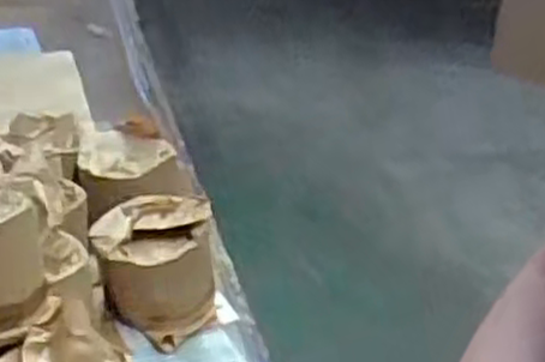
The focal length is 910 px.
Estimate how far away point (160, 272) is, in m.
0.740
